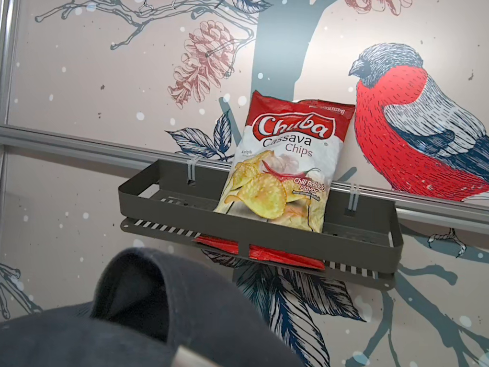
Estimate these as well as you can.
**Question:** Looking at the picture, what's the actual width of the chip bag (meters)? Return JSON.
**Answer:** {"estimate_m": 0.160}

**Question:** The chip bag is how far from the camera (meters)? Return JSON.
**Answer:** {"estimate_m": 0.483}

